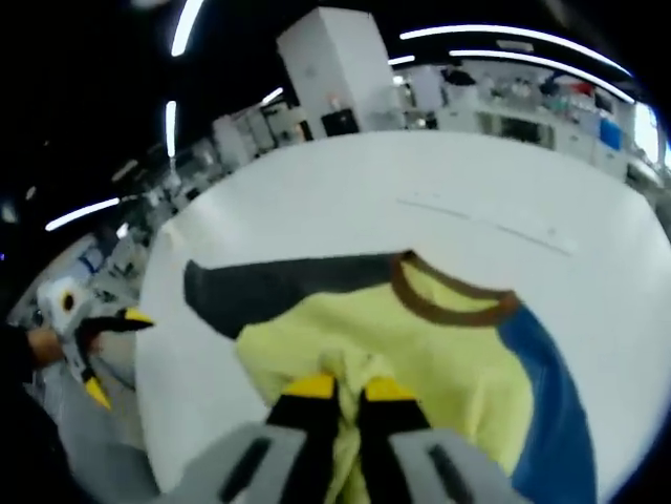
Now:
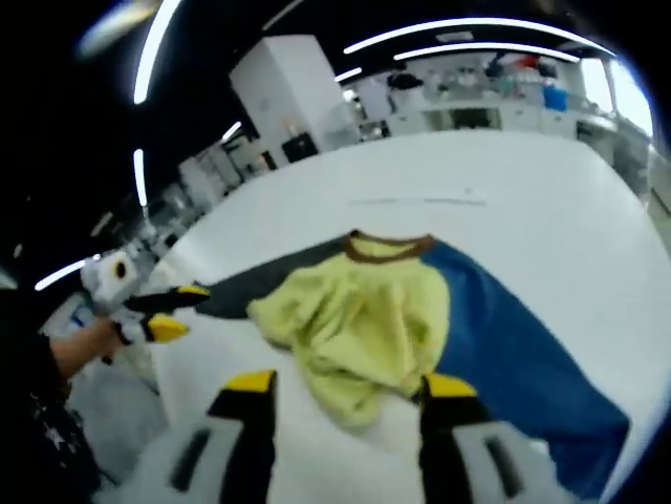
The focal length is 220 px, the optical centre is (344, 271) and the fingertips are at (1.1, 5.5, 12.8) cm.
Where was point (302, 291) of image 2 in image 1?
[318, 331]
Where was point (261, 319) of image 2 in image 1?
[252, 359]
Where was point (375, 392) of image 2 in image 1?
out of view
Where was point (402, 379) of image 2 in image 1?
out of view
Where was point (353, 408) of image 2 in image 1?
out of view
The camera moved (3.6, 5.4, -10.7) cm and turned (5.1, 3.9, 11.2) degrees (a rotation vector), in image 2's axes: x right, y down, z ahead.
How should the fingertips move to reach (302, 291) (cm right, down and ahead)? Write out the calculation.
In image 1: (318, 331)
Lens distortion: small
Without the rotation = (318, 331) rotated by (-5.1, -3.9, -11.2) degrees = (316, 359)
Shift in y = 359 - 291 = 68 px
Pixels from centre = 359 - 271 = 88 px
Depth = (focal length × move down - pixels from centre × move ahead) / shift = (220 × 5.4 - 88 × (-10.7)) / 68 = (1188 - (-941.6)) / 68 = 2129.6 / 68 = 31.3 cm
Right of the camera = (x - centre x) × depth / focal length = (302 - 344) × 31.3 / 220 = -6.0 cm
Down from the camera = (y - centre y) × depth / focal length = (291 - 271) × 31.3 / 220 = 2.8 cm
From the fingertips = (right, down, depth) - fingertips = (-6.0, 2.8, 31.3) - (1.1, 5.5, 12.8) = (-7.1, -2.7, 18.5) cm
Between the fingers? no
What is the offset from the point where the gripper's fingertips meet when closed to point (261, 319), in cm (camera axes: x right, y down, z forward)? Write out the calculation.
In image 1: (252, 359)
Lens distortion: too large to triangulate
Estimated depth ≈ 27.3 cm
Right of the camera ≈ -11.0 cm
Down from the camera ≈ 6.3 cm
From the fingertips = (right, down, depth) - fingertips = (-11.0, 6.3, 27.3) - (1.1, 5.5, 12.8) = (-12.1, 0.8, 14.5) cm
Between the fingers? no
